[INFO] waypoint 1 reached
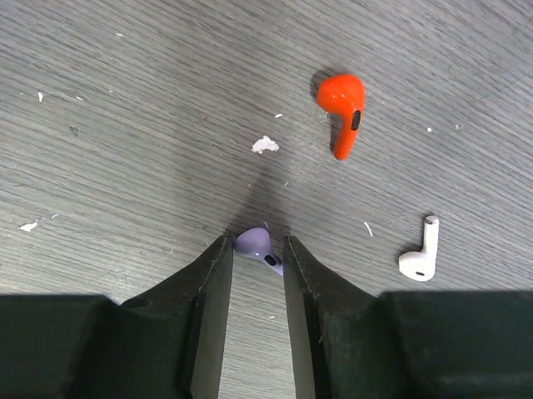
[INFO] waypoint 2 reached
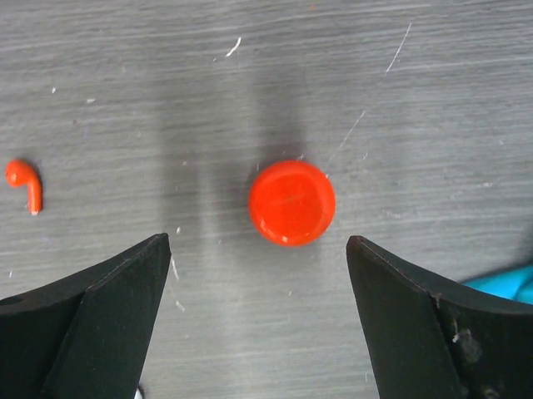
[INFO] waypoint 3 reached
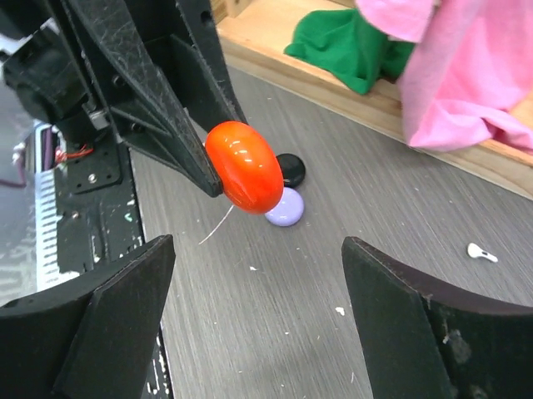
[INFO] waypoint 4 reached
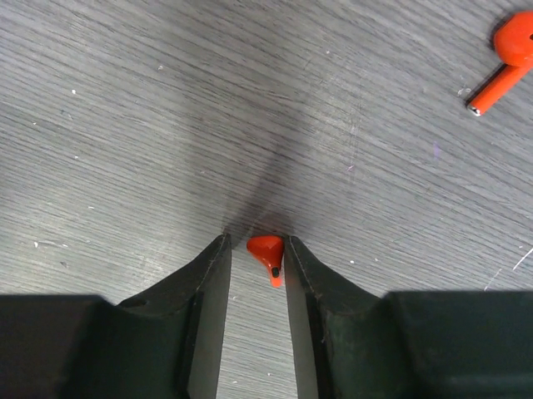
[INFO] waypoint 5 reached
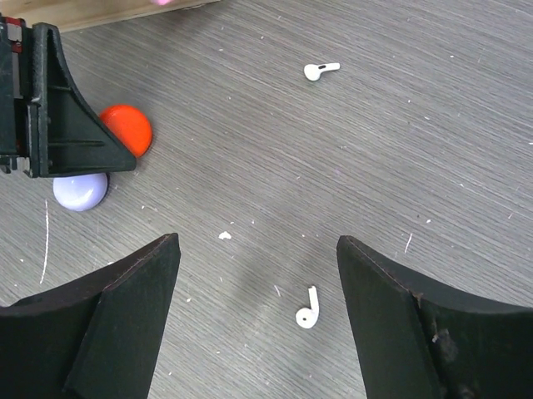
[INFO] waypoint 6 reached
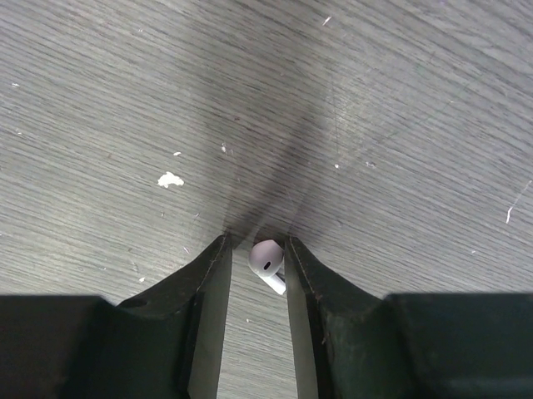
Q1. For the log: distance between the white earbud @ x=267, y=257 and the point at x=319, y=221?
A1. 2.9 centimeters.

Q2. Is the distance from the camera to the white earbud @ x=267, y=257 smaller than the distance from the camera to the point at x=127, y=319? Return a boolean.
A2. False

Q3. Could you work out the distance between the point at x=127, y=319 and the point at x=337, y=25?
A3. 10.1 centimeters.

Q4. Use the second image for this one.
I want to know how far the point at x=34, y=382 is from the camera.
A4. 6.6 centimeters.

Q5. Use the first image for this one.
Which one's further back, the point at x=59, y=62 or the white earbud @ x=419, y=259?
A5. The white earbud @ x=419, y=259.

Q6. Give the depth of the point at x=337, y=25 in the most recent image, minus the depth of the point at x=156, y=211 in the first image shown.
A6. -3.9 centimeters.

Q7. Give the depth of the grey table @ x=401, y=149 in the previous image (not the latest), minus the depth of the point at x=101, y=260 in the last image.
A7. 12.1 centimeters.

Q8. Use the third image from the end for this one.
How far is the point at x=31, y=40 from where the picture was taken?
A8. 10.6 centimeters.

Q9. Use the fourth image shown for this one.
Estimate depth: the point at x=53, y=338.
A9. 3.1 centimeters.

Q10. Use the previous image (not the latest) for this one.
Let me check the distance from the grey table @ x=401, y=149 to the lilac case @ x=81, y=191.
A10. 28.3 centimeters.

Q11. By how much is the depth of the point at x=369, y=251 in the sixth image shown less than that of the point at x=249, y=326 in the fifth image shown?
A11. 11.9 centimeters.

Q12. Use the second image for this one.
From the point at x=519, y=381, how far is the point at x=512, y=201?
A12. 18.4 centimeters.

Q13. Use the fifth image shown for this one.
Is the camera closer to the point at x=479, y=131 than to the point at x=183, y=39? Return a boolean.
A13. True

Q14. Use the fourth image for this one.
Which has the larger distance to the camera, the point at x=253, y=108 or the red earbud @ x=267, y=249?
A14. The red earbud @ x=267, y=249.

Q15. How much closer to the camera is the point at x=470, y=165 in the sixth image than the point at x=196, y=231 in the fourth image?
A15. 2.2 centimeters.

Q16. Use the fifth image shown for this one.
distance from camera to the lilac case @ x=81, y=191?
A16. 28.9 centimeters.

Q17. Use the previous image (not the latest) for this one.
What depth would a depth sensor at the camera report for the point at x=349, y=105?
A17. 29.5 centimeters.

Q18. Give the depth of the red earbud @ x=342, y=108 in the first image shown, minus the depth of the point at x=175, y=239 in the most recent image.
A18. -3.6 centimeters.

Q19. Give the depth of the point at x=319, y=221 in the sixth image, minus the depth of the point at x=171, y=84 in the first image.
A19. 2.5 centimeters.

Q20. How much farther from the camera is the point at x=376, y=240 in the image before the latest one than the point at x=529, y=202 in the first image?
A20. 11.5 centimeters.

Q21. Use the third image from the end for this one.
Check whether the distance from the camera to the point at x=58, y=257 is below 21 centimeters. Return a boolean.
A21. True

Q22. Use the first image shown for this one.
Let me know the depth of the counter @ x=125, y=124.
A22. 12.2 centimeters.

